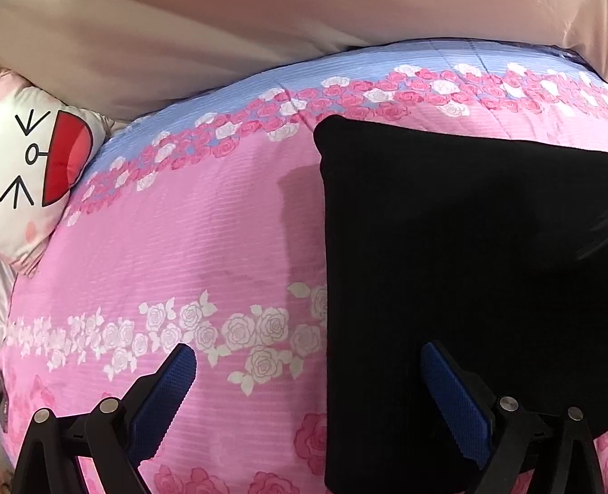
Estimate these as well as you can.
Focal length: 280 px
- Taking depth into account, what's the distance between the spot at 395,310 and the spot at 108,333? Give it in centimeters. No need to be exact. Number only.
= 26
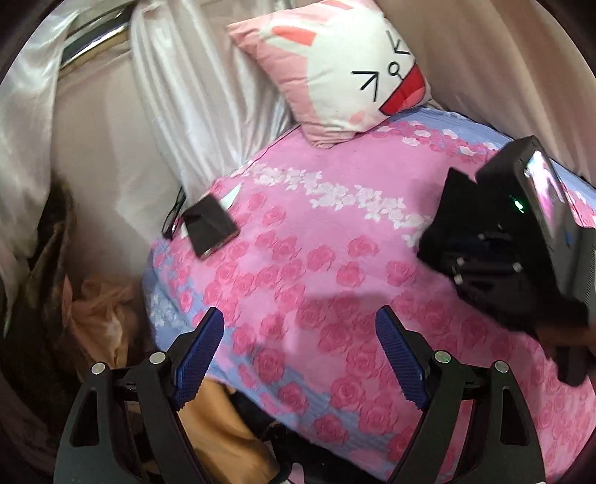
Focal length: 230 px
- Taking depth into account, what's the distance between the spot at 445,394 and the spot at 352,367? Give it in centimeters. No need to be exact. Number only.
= 15
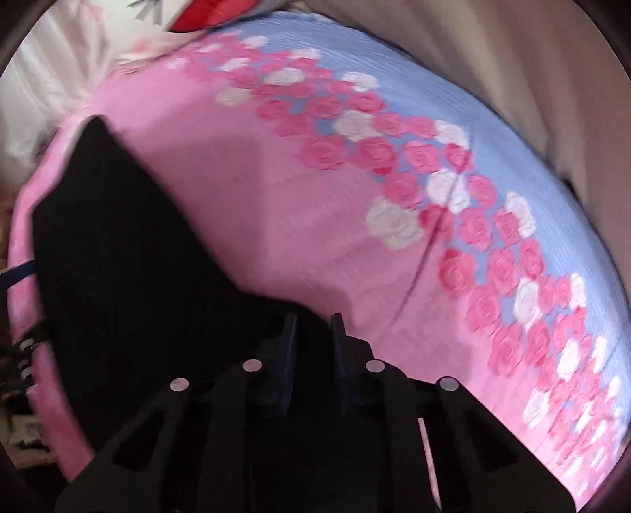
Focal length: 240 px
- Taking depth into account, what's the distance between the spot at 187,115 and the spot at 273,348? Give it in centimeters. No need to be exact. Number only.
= 23
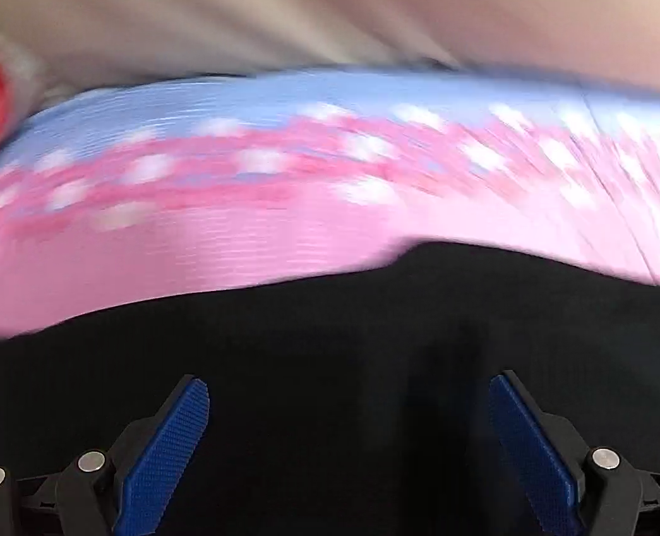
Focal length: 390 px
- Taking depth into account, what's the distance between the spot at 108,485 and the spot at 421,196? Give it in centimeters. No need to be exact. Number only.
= 26
